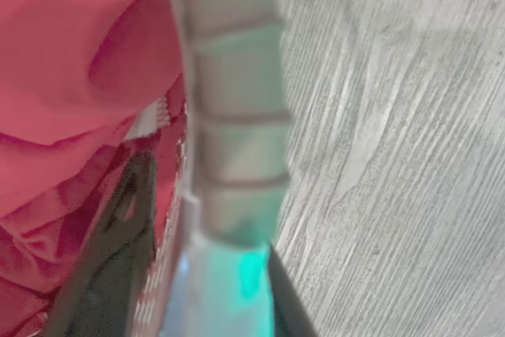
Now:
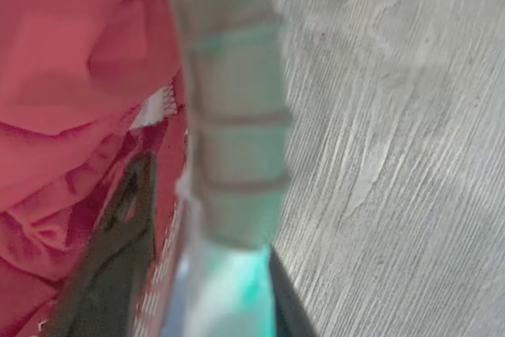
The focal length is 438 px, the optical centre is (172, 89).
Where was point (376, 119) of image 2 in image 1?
[372, 84]
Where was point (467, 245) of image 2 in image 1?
[479, 230]
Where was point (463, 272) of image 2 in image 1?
[473, 262]
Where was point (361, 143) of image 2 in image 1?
[353, 114]
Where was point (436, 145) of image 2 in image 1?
[446, 114]
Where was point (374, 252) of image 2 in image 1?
[367, 241]
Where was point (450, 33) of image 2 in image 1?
out of view
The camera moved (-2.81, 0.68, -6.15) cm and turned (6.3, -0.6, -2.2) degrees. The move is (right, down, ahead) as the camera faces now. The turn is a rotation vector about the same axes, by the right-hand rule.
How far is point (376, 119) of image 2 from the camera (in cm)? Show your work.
Same point in image 1: (372, 84)
Lens distortion: small
Corrected for the turn = (372, 84) rotated by (-6.3, 0.6, 2.2) degrees = (378, 140)
Parallax in y = 140 - 119 = 21 px
Pixels from centre = 140 - 89 = 51 px
Depth = (focal length * move down - pixels from centre * move ahead) / parallax = (438 * 0.68 - 51 * (-6.15)) / 21 = (297.84 - (-313.65)) / 21 = 611.49 / 21 = 29.1 cm
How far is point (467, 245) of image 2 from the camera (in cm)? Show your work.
Same point in image 1: (479, 230)
Lens distortion: too large to triangulate
Estimated depth ≈ 29.0 cm
